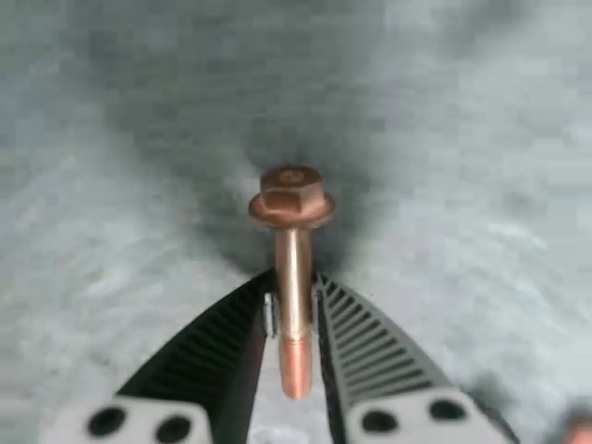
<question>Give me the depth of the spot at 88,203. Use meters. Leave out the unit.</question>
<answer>0.110</answer>
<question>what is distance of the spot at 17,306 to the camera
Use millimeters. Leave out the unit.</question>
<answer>123</answer>
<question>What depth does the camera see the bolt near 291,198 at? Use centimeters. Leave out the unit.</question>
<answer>9.7</answer>
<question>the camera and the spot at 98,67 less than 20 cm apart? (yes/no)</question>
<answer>Yes.</answer>
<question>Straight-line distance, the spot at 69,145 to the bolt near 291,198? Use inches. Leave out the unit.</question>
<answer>2.3</answer>
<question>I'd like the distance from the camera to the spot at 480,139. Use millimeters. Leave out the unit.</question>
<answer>102</answer>
